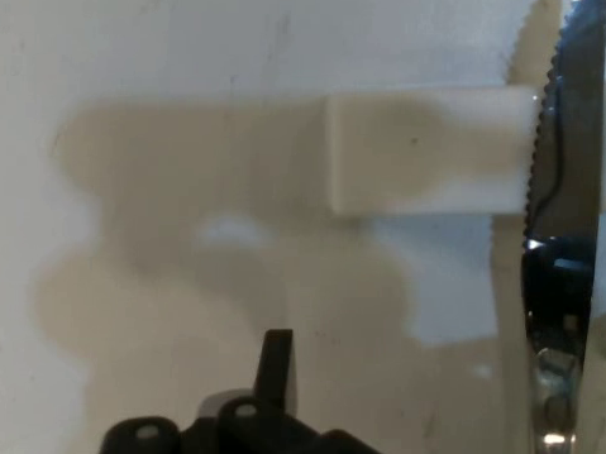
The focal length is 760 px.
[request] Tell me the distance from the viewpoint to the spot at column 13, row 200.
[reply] Estimated at 21.0 cm.
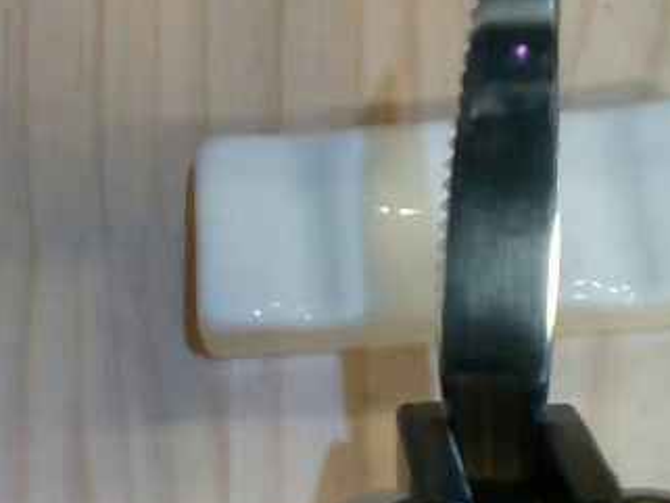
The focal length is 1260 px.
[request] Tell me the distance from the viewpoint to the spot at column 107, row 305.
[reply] Estimated at 26.3 cm.
